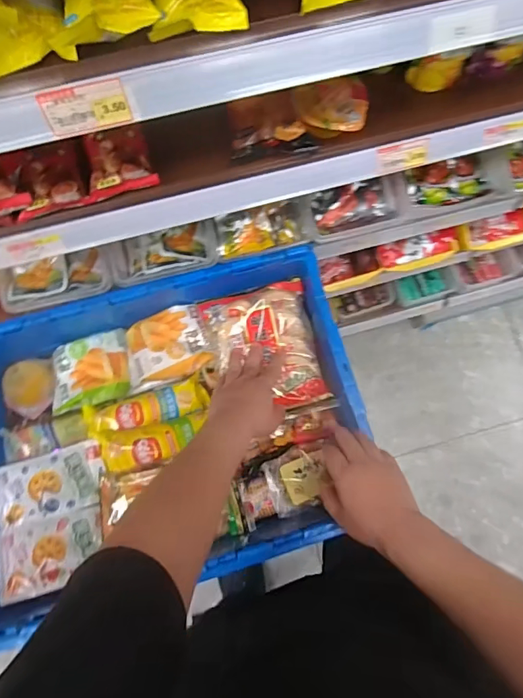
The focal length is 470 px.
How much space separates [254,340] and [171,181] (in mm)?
288

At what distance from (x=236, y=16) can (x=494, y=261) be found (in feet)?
3.669

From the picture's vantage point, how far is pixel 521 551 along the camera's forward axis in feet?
4.304

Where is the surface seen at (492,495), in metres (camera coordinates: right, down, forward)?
(0.655, 0.408, 1.341)

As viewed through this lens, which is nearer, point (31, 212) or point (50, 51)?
point (50, 51)

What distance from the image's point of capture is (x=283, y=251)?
716 millimetres

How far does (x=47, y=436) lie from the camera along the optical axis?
0.785 m

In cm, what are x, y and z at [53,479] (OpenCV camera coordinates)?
(-31.1, 19.0, 74.2)

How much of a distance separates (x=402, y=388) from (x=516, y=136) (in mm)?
891

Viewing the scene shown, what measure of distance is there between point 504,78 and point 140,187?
0.516 m

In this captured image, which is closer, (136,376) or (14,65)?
(14,65)

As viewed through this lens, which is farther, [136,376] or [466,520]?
[466,520]

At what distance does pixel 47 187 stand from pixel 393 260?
0.692 m

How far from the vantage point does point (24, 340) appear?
0.760 m

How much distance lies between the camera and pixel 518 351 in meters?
1.389

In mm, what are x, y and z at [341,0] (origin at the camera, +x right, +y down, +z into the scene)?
(69, -302, 371)

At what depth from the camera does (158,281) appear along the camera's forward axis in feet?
2.298

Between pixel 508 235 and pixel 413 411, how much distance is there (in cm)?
57.4

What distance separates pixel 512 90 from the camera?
0.612 meters

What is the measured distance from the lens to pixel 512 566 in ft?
4.304

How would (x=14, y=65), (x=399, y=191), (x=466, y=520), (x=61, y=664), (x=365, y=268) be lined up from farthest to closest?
(x=466, y=520) > (x=365, y=268) > (x=399, y=191) > (x=14, y=65) > (x=61, y=664)

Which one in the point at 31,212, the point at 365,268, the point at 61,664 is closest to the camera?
the point at 61,664

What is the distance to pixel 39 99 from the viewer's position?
377 mm
